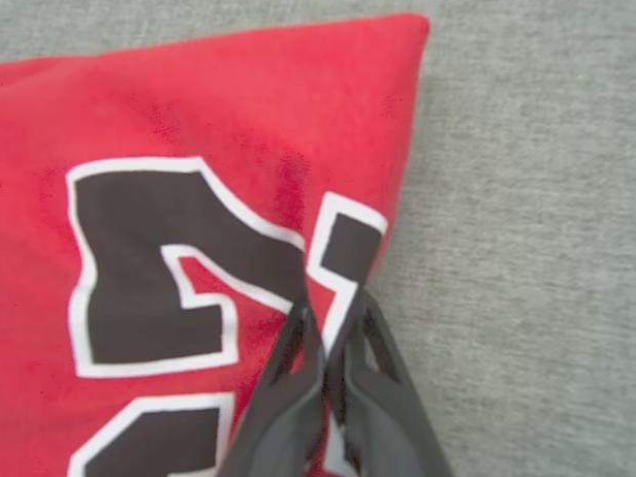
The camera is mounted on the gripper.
what's the real distance pixel <37, 240> to pixel <139, 279>
(Unit: centimeters) Digits only. 3.1
what's the real distance pixel <98, 3> to pixel <64, 349>
(Unit: centimeters) Digits only. 10.3
what's the real distance pixel <480, 326> to pixel <468, 370>
(Unit: centimeters) Digits only. 0.9
Camera-to-pixel <139, 279> range? (Unit: centimeters) Digits only. 10.4
From where the camera sits, does pixel <37, 240> lie nearer than pixel <98, 3>? True or false? true
Please tell me the depth of pixel <480, 326> as seen from the camera. (Unit: centimeters) Digits only. 10.2
Could you estimate how far pixel <468, 370> is from the camera? (Unit: centimeters) Digits only. 10.0
